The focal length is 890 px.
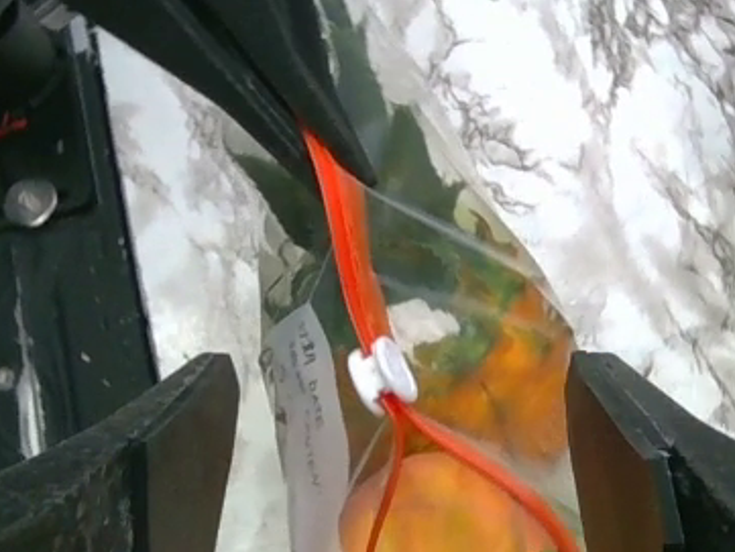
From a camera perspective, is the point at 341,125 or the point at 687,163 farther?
the point at 687,163

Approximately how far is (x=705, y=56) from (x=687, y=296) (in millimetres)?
154

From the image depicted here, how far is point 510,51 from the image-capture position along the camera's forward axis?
1.711 feet

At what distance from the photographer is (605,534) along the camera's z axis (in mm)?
117

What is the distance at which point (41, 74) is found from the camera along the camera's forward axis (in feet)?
1.725

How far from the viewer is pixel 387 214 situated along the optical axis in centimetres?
22.1

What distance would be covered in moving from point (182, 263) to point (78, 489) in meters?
0.412

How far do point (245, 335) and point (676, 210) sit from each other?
0.244 m

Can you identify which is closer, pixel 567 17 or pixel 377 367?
pixel 377 367

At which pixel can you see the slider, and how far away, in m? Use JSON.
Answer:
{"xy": [379, 371], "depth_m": 0.194}

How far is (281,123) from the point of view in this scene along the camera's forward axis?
8.22 inches

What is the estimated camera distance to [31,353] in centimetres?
48.3

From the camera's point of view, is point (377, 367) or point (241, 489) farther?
point (241, 489)

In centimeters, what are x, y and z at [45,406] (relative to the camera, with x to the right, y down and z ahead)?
(-16.5, 6.7, 47.3)

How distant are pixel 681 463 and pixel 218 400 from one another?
7.6 centimetres

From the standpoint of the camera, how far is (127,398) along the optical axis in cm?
47.2

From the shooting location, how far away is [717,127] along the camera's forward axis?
1.603ft

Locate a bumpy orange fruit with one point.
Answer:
[518,355]

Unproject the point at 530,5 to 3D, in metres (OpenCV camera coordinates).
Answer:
(0.100, -0.166, 0.532)
